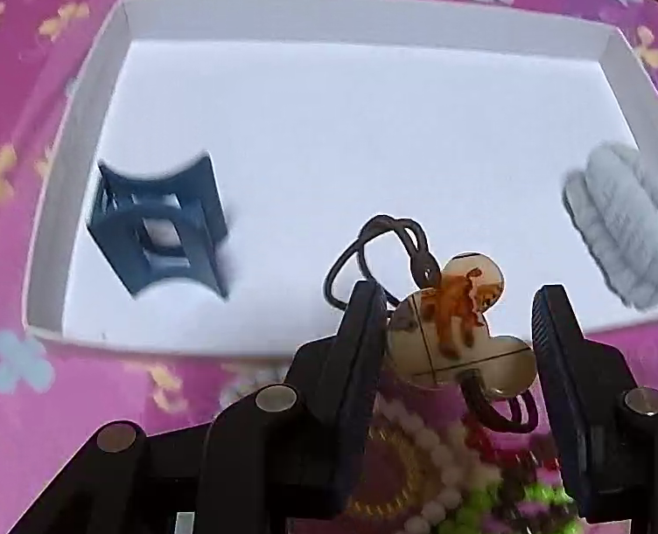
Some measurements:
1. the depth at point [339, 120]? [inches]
11.5 inches
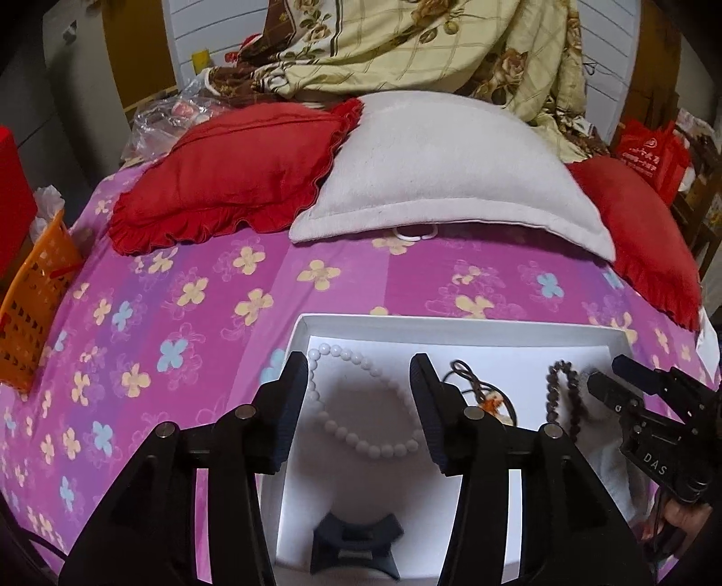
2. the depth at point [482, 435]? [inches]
2.5 inches
